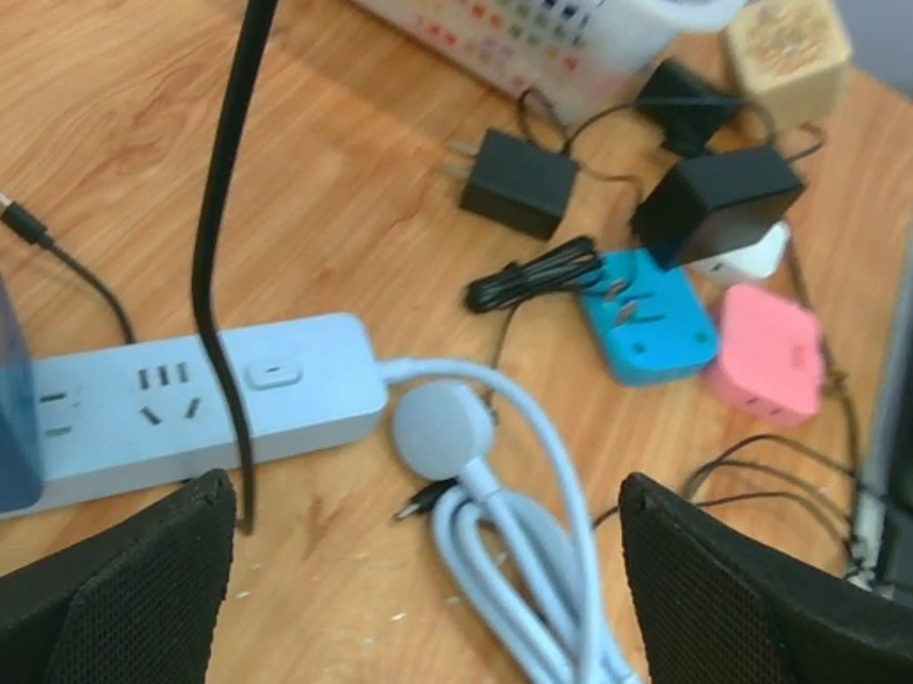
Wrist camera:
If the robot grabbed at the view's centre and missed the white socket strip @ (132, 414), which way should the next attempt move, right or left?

left

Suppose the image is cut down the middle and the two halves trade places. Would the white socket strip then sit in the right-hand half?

yes

